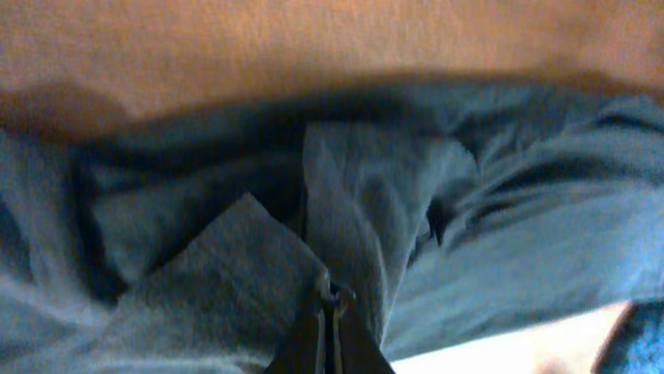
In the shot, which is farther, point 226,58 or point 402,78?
point 402,78

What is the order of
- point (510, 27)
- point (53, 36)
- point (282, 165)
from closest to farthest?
1. point (53, 36)
2. point (282, 165)
3. point (510, 27)

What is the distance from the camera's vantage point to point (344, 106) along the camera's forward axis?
8.34 inches

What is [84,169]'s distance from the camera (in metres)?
0.170

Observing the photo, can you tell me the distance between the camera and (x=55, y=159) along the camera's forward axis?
6.38 inches

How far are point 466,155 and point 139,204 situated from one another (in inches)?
8.65

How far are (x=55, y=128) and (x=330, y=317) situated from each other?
0.166 metres

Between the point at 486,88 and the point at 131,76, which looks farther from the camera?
the point at 486,88

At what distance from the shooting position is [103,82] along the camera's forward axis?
0.162 meters

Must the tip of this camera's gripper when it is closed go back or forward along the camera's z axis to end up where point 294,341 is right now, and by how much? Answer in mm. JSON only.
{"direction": "back", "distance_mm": 30}

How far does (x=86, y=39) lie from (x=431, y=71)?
7.63 inches

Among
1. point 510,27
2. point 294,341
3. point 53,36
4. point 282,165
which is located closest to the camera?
point 294,341

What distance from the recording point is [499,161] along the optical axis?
264 mm

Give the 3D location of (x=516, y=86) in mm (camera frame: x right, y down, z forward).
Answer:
(140, -78, 257)

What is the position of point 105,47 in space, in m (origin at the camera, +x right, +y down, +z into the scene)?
(-0.108, -0.067, 0.158)

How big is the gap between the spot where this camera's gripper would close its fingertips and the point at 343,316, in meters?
0.021

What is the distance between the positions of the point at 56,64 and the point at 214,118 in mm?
72

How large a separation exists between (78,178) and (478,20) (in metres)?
0.258

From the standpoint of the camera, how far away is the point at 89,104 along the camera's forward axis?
0.533ft

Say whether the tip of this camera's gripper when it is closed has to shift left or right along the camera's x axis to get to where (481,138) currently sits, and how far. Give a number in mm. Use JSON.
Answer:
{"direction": "right", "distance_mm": 114}

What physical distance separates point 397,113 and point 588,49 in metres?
0.180

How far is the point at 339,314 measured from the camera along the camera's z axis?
7.6 centimetres

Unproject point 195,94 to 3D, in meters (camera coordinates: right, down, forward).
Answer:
(-0.073, -0.050, 0.178)

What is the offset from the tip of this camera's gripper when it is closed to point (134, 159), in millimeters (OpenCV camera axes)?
(-105, -49, 83)

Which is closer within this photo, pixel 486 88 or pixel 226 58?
pixel 226 58

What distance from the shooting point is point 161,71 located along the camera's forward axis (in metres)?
0.169

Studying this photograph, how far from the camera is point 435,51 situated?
22.1 cm
